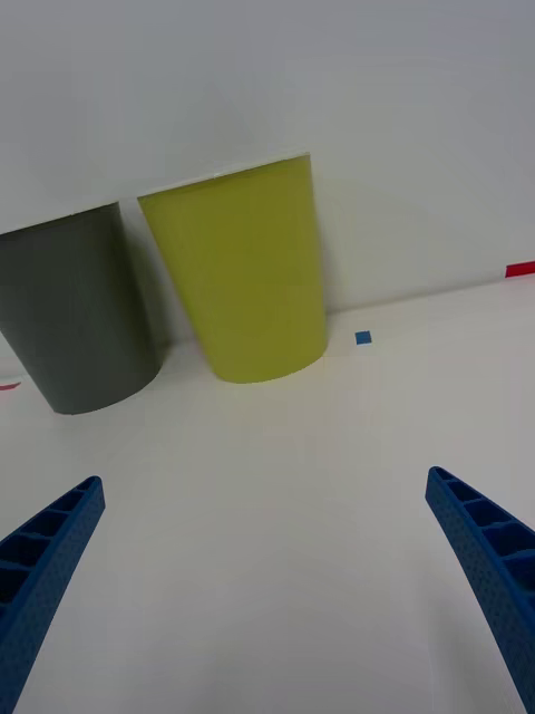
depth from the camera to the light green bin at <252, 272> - 0.444 m
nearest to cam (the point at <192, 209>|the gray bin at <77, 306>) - The point at <192, 209>
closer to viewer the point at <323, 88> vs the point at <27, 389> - The point at <323, 88>
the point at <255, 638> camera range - 0.241 m
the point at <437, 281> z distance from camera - 0.624 m
